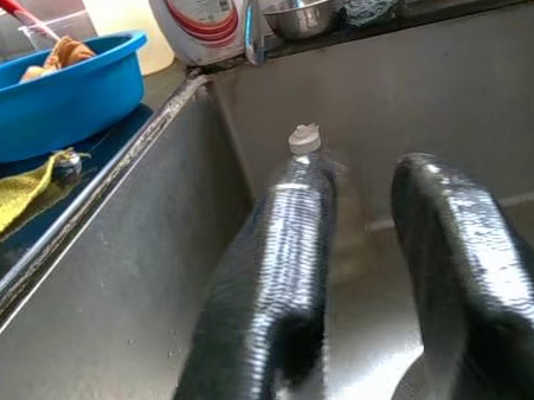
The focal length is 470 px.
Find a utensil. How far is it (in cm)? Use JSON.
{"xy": [301, 17], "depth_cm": 44.8}
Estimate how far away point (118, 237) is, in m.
0.263
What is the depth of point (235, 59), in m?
0.470
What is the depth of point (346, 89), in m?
0.479
